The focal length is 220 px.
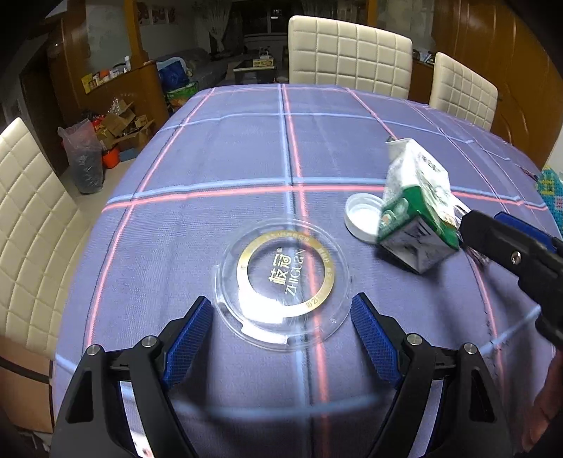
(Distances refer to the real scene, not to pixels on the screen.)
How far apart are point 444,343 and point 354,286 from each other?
0.254 ft

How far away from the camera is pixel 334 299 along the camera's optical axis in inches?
4.83

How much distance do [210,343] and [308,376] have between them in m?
0.056

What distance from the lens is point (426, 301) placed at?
0.388ft

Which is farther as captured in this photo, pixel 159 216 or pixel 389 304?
pixel 159 216

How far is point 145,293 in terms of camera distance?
12.3 centimetres

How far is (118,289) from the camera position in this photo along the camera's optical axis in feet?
0.403

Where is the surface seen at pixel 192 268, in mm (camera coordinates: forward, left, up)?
(135, 60, -19)

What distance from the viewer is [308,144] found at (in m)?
0.222

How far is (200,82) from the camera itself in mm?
2315

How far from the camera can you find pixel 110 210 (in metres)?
0.171

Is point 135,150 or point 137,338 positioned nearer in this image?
point 137,338

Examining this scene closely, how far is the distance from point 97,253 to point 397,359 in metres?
0.222

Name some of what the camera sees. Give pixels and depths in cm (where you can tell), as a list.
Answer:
- clear plastic lid [283,278]
- tabletop [211,148]: 22.3 cm
- green-and-white carton [415,218]: 10.1 cm
- white cap [361,217]: 15.1 cm

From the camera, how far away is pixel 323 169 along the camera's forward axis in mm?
195

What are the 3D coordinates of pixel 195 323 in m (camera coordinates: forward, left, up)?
(0.091, 0.041, -0.040)

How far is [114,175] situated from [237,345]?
7.199ft

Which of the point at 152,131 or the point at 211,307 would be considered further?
the point at 152,131
